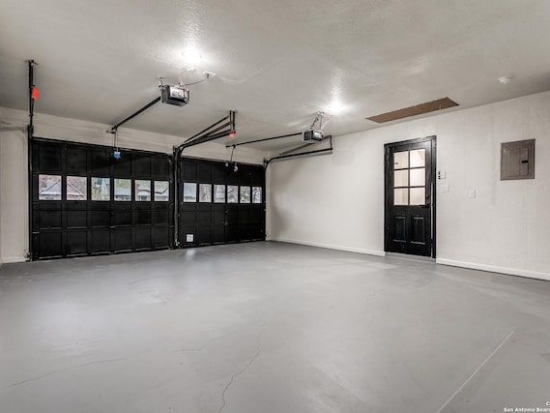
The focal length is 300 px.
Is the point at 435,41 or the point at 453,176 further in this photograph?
the point at 453,176

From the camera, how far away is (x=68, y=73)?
392 centimetres

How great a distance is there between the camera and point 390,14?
2636 millimetres

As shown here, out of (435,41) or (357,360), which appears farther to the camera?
(435,41)

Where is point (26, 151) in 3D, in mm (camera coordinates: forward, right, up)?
(5605, -4634, 1027)

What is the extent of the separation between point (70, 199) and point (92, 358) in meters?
5.09

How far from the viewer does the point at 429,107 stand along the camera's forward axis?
5150 mm

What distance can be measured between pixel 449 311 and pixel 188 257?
4.72 metres

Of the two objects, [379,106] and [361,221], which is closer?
[379,106]

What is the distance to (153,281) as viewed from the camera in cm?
414

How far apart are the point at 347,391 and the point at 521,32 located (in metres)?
3.60

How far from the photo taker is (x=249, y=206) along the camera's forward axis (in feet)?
29.4

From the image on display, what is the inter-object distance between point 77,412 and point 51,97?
5065 mm

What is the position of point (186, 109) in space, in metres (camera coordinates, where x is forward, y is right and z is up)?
(5.44, -1.62, 1.76)

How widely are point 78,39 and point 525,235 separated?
6.39m

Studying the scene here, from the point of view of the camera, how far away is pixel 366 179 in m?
6.69

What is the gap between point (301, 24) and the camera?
2.81 metres

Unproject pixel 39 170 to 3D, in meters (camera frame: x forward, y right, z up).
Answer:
(5.74, -4.51, 0.68)

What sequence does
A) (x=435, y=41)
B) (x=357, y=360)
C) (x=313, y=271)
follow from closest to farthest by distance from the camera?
1. (x=357, y=360)
2. (x=435, y=41)
3. (x=313, y=271)

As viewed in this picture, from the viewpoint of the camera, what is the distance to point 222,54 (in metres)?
3.40

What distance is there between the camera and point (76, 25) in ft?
9.48

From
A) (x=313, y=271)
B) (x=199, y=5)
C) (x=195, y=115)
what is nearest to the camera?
(x=199, y=5)

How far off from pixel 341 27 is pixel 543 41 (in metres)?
2.14
